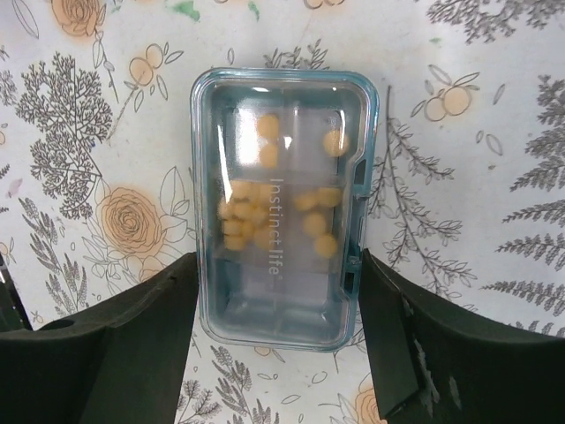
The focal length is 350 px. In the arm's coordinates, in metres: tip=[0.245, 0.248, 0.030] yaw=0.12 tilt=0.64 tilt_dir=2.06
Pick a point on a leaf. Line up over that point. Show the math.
Leaf: pixel (24, 15)
Spot straight below the gripper: (279, 260)
Gap right in the picture ≈ -0.131 m
Gap up in the picture ≈ 0.106 m
Picture right, in the arm's axes = (cos(yaw), sin(yaw)) = (cos(0.12), sin(0.12)) = (0.993, 0.120)
Picture up, in the arm's axes = (-sin(yaw), cos(yaw)) = (-0.120, 0.993)
Move = gap right * picture right + gap up * picture up = -0.131 * (0.993, 0.120) + 0.106 * (-0.120, 0.993) = (-0.143, 0.090) m
Goal = tip + move = (0.245, 0.248) + (-0.143, 0.090) = (0.102, 0.338) m
Length of the move = sqrt((-0.143)^2 + 0.090^2) = 0.169 m
Lined up before moving (within 0.02 m)? 0.169 >= 0.02, so no
